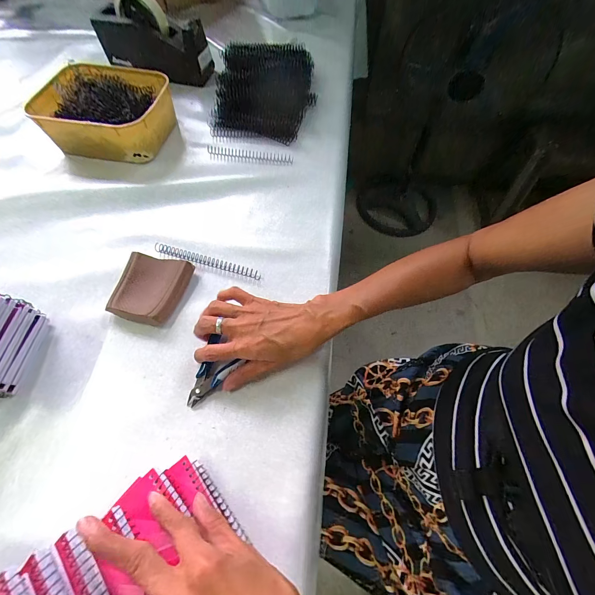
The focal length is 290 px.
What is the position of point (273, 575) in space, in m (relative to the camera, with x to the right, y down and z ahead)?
(-0.017, 0.194, 0.202)

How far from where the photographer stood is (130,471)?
290mm

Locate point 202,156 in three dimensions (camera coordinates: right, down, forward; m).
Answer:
(-0.167, -0.247, 0.507)

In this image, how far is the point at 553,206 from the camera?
0.262m

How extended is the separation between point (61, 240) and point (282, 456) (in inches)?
16.94

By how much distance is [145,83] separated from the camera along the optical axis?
516mm

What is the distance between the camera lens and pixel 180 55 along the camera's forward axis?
56.7 cm

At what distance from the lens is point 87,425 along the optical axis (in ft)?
1.026

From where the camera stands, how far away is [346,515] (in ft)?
1.260

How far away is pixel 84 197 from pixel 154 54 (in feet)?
1.146

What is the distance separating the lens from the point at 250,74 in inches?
20.70

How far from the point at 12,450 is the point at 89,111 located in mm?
492

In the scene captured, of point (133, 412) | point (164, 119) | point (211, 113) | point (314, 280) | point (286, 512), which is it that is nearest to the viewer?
point (286, 512)

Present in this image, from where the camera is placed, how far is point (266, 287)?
0.389 meters

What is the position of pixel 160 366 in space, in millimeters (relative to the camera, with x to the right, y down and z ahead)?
(-159, 80, 339)

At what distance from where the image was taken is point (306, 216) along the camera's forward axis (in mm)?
453

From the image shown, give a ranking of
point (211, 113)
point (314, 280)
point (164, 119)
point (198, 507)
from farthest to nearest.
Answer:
1. point (211, 113)
2. point (164, 119)
3. point (314, 280)
4. point (198, 507)

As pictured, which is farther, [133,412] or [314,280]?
[314,280]

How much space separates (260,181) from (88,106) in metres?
0.306

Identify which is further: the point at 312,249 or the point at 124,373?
the point at 312,249

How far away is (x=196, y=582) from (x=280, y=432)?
13.6 cm

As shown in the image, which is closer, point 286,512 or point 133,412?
point 286,512

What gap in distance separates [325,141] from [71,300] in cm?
47.5
